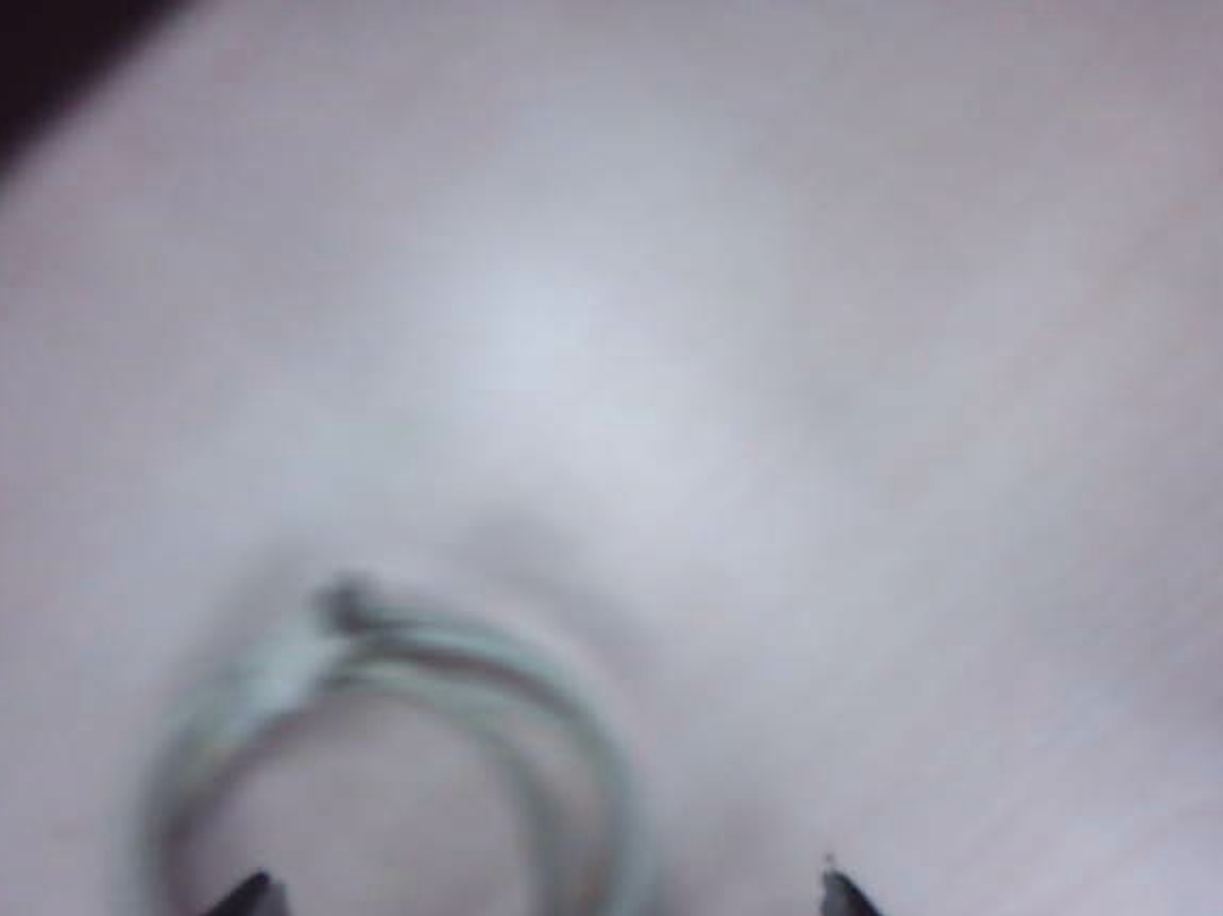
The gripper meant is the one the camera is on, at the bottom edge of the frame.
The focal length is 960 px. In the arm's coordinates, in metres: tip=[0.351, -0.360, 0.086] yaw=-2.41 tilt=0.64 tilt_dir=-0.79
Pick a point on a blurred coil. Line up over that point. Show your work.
Blurred coil: at (401, 808)
Where the gripper would land: (587, 810)
Error right in the image ≈ -0.028 m
Error up in the image ≈ -0.001 m
Image right, in the arm's axes = (cos(yaw), sin(yaw)) = (cos(-2.41), sin(-2.41)) = (-0.744, -0.668)
Image up, in the arm's axes = (-sin(yaw), cos(yaw)) = (0.668, -0.744)
Move = error right × image right + error up × image up = -0.028 × (-0.744, -0.668) + (-0.001) × (0.668, -0.744) = (0.020, 0.019) m
New position = tip + move = (0.351, -0.360) + (0.020, 0.019) = (0.371, -0.341) m
Distance to move = √(0.020² + 0.019²) = 0.028 m
Lined up already (within 0.02 m)? 0.028 ≥ 0.02, so no
